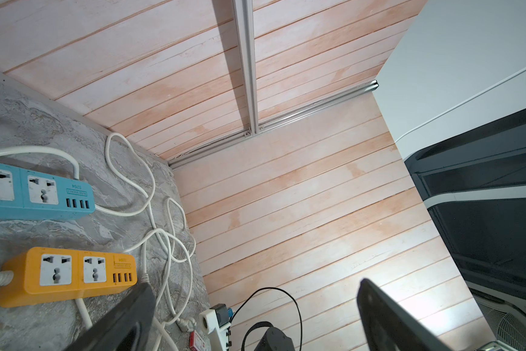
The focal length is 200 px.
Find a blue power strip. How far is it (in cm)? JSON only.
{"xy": [58, 197], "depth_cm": 27.5}
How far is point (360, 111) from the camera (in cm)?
89.4
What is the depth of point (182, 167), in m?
0.864
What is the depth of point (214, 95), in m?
0.593
